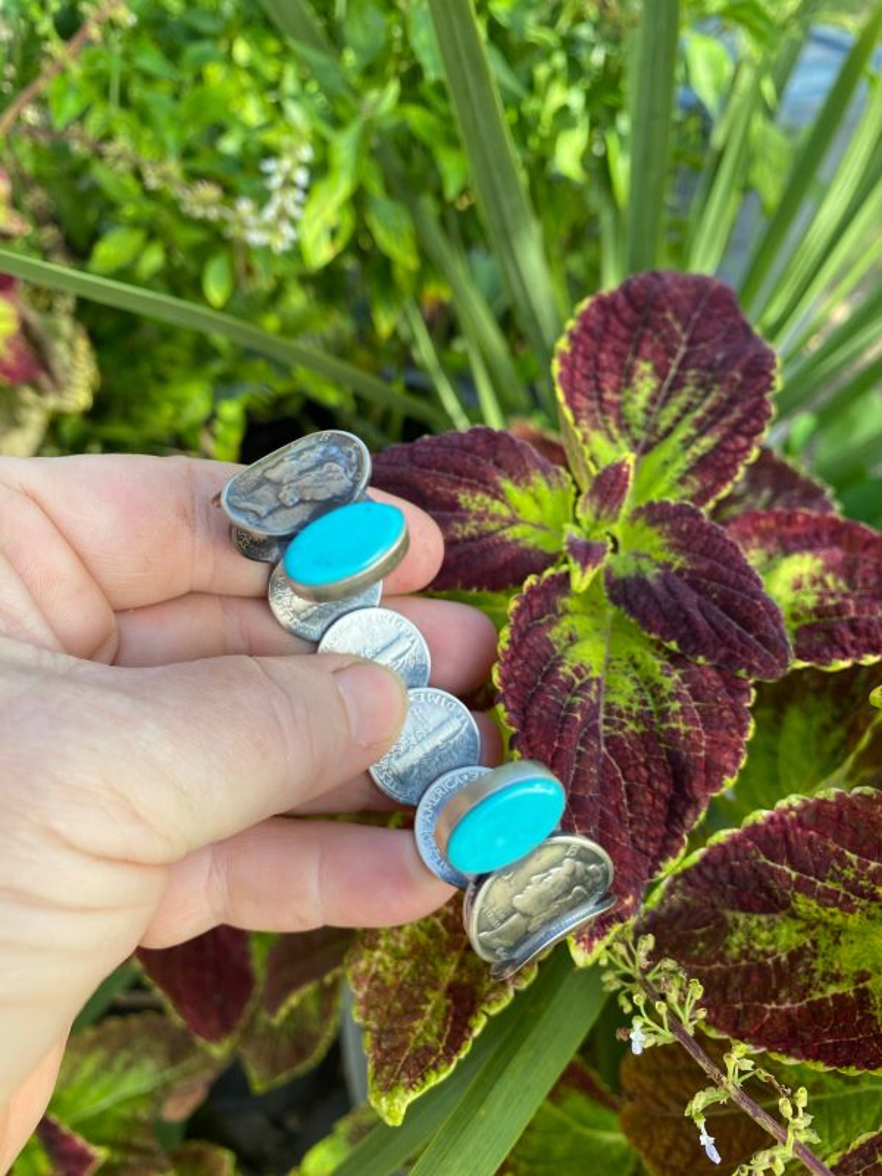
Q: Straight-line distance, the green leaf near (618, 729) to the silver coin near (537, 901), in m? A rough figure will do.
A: ~0.03 meters
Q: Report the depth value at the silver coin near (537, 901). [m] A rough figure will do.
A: ~0.25 meters
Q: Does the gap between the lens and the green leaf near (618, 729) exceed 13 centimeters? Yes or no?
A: Yes
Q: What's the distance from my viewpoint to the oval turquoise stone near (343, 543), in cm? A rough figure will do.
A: ~27 centimeters
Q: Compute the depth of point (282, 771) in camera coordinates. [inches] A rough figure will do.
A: ~10 inches
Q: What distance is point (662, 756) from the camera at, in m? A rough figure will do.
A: ~0.26 meters
